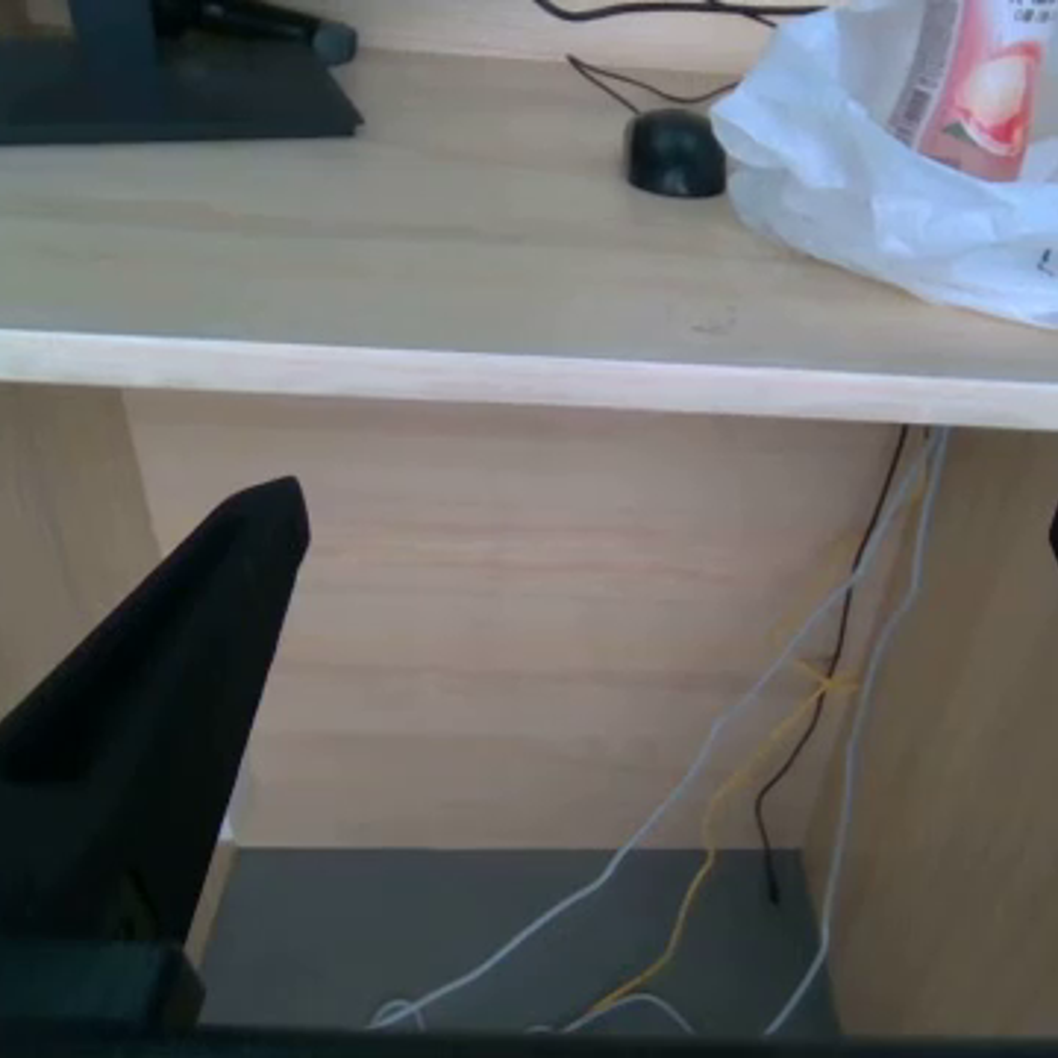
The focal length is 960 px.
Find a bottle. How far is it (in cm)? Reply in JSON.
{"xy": [965, 101], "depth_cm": 42.5}
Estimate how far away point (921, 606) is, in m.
0.915
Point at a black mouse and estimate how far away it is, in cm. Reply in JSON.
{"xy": [671, 148], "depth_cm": 48.1}
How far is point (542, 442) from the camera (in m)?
0.885
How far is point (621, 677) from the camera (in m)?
1.077
